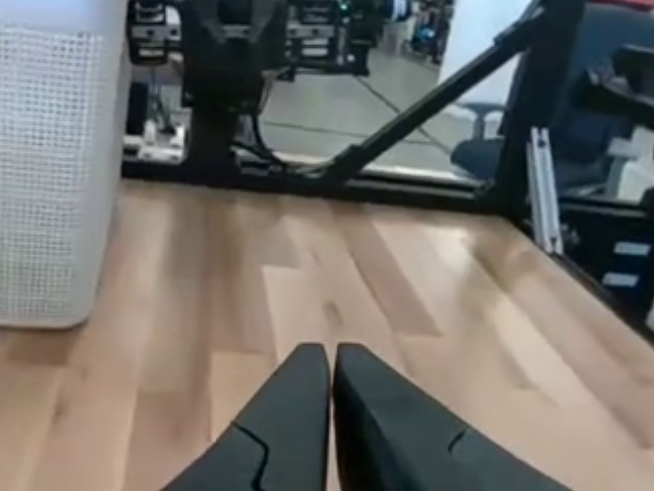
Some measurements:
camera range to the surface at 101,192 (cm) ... 42.4
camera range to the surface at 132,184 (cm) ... 71.7
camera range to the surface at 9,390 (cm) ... 35.3
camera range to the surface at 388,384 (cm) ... 8.9
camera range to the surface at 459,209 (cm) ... 82.4
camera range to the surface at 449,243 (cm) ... 71.2
